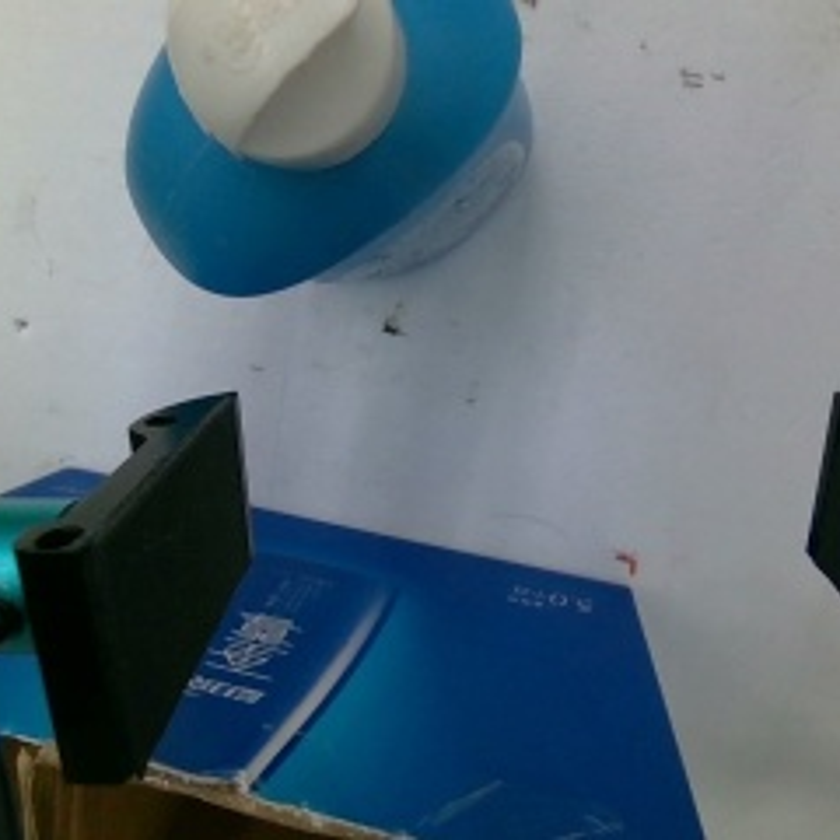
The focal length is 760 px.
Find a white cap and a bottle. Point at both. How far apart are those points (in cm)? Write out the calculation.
White cap: pixel (288, 64), depth ~ 10.1 cm
Bottle: pixel (327, 148), depth ~ 11.3 cm
Offset across the image ~ 0.7 cm
Depth offset = 11.3 - 10.1 = 1.2 cm
Total distance = sqrt(offset across the image**2 + depth offset**2) = sqrt(0.7**2 + 1.2**2) = 1.4 cm
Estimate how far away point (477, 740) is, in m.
0.20
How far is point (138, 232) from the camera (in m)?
0.30
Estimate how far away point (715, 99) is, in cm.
27.7
